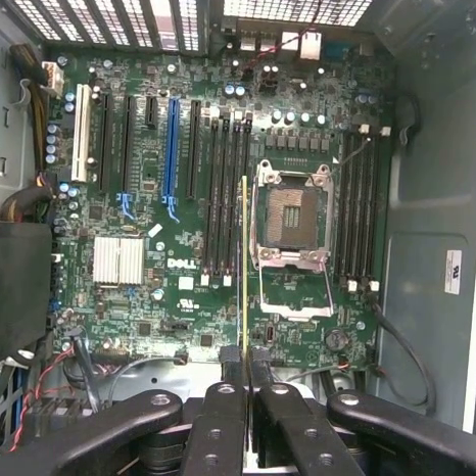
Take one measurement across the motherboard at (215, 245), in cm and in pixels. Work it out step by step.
Physical size ≈ 28.7 cm
Edge pixels: (212, 360), (221, 57)
Size in pixels = √((221 − 212)² + (360 − 57)²) = 303 px
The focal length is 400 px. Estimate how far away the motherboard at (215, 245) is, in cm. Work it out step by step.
Depth = focal length × physical size / size in pixels = 400 × 28.7 / 303 = 37.9 cm
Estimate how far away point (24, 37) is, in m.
0.329
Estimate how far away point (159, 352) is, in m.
0.383
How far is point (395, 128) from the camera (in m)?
0.380
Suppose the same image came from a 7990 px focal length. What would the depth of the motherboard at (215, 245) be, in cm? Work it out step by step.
Depth = focal length × physical size / size in pixels = 7990 × 28.7 / 303 = 756.8 cm
